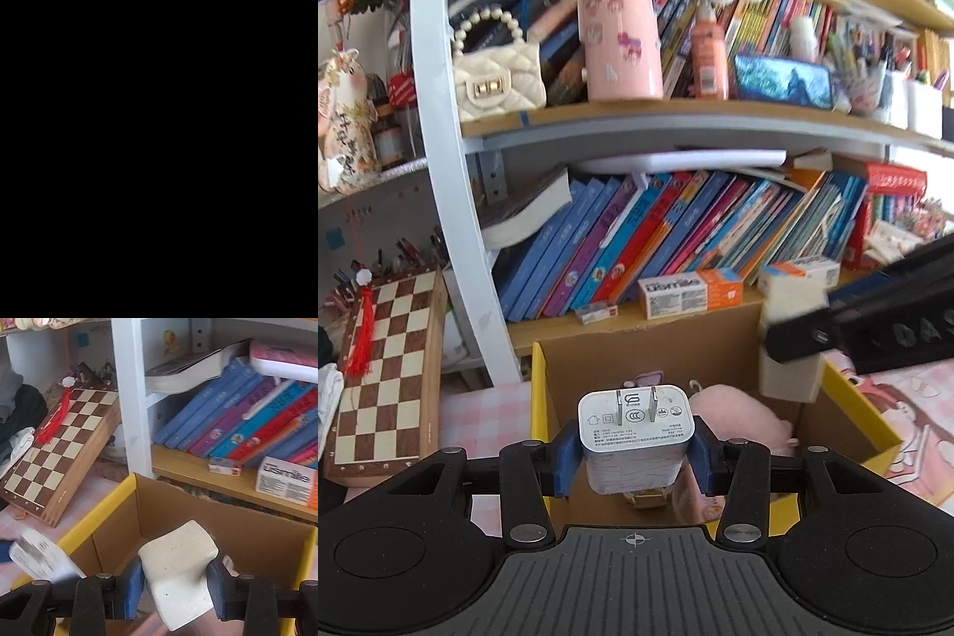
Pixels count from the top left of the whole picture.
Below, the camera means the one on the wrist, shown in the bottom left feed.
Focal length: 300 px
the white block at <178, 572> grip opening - 32 mm
